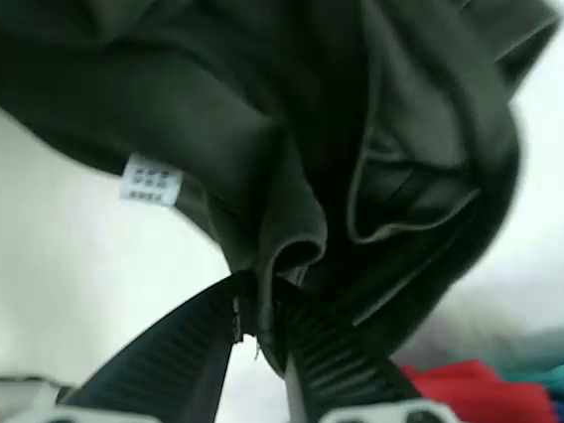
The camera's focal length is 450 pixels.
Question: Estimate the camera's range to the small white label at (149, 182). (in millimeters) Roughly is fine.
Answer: 175

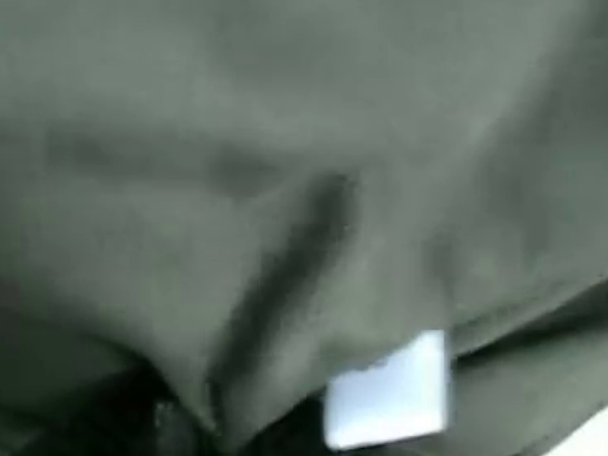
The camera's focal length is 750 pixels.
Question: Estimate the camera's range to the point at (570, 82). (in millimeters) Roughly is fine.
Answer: 111

